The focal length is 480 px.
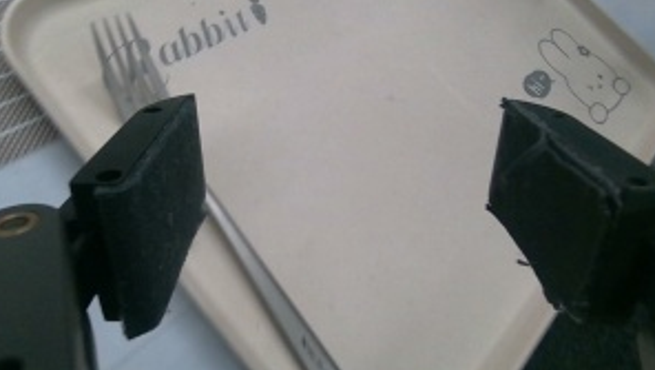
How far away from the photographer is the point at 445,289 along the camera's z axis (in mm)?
227

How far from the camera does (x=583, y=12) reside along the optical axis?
381 mm

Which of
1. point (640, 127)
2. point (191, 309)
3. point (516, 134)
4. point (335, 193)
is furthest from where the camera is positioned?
point (640, 127)

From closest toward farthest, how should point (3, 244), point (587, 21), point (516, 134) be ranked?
point (3, 244), point (516, 134), point (587, 21)

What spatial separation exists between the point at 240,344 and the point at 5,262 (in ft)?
0.407

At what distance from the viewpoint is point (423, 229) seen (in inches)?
9.31

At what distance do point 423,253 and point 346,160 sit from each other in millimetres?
58

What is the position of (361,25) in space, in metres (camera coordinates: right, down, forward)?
(0.020, -0.096, 0.286)

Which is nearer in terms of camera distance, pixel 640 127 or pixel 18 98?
pixel 18 98

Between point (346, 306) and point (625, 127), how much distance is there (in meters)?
0.256

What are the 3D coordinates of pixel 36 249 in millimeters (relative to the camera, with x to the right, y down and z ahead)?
(-43, 9, 69)

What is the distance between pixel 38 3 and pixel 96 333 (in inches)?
5.80

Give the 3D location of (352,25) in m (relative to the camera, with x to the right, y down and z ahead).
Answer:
(0.015, -0.095, 0.283)

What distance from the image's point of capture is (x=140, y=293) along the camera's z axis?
8.3 cm

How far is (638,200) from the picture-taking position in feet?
0.245

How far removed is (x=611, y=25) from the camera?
37.7cm

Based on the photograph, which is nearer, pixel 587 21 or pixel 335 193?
pixel 335 193

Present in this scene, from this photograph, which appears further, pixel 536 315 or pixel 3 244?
pixel 536 315

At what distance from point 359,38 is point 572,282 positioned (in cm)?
22.1

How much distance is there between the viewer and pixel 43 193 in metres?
0.184

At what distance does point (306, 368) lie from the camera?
0.613 ft

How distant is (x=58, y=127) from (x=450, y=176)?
0.187 metres

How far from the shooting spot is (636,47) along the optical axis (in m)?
0.374
